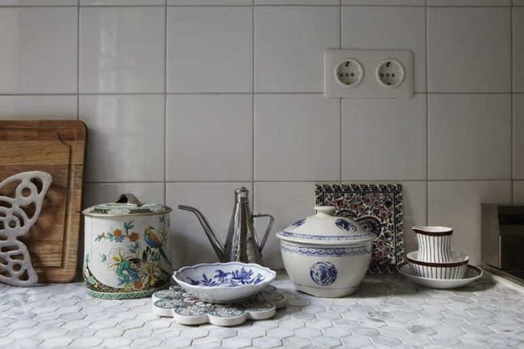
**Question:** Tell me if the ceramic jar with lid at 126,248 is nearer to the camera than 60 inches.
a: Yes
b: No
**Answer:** a

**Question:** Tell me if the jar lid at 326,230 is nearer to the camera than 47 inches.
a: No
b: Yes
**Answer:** b

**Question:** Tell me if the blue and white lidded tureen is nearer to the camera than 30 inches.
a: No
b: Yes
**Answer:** a

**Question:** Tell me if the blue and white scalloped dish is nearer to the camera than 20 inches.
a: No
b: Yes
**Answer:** a

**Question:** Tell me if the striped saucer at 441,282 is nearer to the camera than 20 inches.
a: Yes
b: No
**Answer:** b

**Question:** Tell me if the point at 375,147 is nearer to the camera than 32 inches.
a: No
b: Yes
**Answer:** a

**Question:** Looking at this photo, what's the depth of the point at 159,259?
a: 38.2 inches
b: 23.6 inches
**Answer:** a

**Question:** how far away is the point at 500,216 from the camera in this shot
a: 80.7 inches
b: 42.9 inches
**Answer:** b

